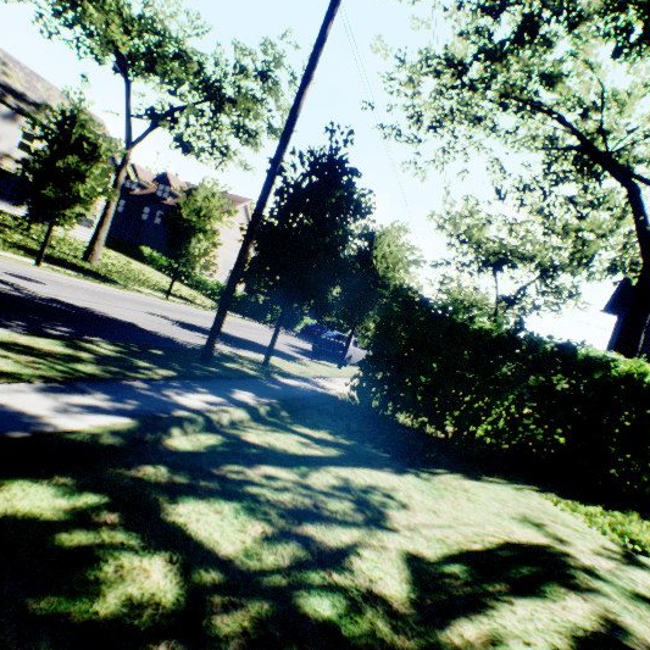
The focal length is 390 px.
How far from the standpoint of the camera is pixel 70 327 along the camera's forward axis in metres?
7.98

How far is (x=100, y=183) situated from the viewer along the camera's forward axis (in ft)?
52.0

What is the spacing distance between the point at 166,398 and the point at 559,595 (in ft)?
15.7

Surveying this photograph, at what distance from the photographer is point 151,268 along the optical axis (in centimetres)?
3719

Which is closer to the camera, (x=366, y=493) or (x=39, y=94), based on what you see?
(x=366, y=493)

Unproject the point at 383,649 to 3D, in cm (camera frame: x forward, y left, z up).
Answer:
(220, -33, -185)

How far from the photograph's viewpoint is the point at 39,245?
847 inches

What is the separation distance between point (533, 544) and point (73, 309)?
10.7 meters

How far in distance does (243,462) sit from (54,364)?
2.91m

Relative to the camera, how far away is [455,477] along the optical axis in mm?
6027

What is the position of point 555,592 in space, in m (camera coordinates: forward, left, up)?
(2.94, -1.78, -2.06)

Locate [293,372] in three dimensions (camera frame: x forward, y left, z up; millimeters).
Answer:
(11757, 943, -1441)

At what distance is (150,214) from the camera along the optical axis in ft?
148

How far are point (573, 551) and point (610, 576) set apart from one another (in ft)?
1.28

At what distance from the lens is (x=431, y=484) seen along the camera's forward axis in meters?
5.53

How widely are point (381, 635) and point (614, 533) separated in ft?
11.9

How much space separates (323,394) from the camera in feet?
32.6

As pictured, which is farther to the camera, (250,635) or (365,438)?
(365,438)

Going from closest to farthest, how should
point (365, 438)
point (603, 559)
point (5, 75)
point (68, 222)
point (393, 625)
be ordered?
1. point (393, 625)
2. point (603, 559)
3. point (365, 438)
4. point (68, 222)
5. point (5, 75)

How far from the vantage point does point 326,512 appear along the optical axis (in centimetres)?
372

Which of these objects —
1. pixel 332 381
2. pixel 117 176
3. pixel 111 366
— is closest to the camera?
pixel 111 366

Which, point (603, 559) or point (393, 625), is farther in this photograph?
point (603, 559)

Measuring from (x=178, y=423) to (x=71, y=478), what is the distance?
1.63m
